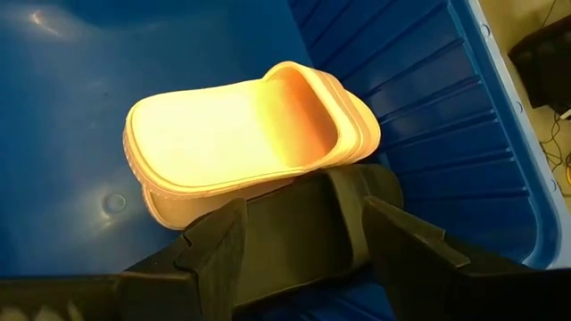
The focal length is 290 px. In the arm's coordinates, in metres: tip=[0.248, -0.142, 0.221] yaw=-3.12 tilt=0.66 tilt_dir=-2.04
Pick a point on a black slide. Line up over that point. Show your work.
Black slide: pixel (308, 227)
Where the gripper would land: (223, 219)
Error right in the picture ~ 0.059 m
Error up in the picture ~ -0.008 m
Picture right, in the arm's axes = (cos(yaw), sin(yaw)) = (cos(-3.12), sin(-3.12)) = (-1.000, -0.022)
Picture up, in the arm's axes = (-sin(yaw), cos(yaw)) = (0.022, -1.000)
Move = error right * picture right + error up * picture up = 0.059 * (-1.000, -0.022) + (-0.008) * (0.022, -1.000) = (-0.059, 0.007) m
Goal = tip + move = (0.248, -0.142) + (-0.059, 0.007) = (0.189, -0.135) m
Distance to move = sqrt((-0.059)**2 + 0.007**2) = 0.059 m
Lined up to begin with (within 0.02 m)? 0.059 >= 0.02, so no
